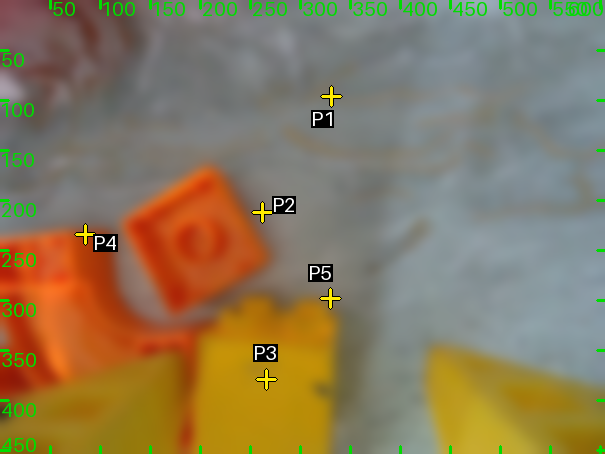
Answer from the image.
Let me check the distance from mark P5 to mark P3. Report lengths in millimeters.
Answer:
36 mm
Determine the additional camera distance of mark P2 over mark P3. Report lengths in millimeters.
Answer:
32 mm
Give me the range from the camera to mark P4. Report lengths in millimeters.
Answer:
110 mm
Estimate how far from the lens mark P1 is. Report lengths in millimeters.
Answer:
112 mm
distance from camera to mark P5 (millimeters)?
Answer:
112 mm
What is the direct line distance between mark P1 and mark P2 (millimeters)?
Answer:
41 mm
